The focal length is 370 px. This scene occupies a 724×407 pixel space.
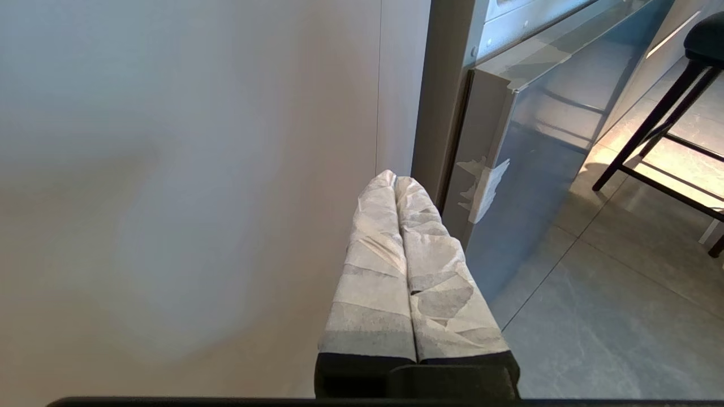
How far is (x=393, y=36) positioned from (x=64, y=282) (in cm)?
31.8

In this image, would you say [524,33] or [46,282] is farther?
[524,33]

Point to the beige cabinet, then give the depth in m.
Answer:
[186, 169], 0.254 m

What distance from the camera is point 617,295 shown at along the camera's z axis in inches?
42.99

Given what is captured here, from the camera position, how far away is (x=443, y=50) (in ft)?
1.340

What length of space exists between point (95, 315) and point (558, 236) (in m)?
1.319

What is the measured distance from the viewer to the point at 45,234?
212 mm

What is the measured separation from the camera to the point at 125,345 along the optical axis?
0.974 ft

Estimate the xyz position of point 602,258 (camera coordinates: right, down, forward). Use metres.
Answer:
(0.784, 0.164, 1.188)

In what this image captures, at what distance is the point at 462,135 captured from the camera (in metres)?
0.460

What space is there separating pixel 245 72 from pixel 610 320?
1.186 metres

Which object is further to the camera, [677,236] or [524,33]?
[677,236]

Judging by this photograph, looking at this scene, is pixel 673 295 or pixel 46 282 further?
pixel 673 295

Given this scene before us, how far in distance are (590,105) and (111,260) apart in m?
0.755

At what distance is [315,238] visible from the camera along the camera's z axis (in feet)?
1.358

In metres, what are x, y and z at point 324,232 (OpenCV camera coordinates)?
(-0.042, 0.028, 0.422)

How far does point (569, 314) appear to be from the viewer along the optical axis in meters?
1.056

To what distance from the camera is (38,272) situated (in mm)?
220
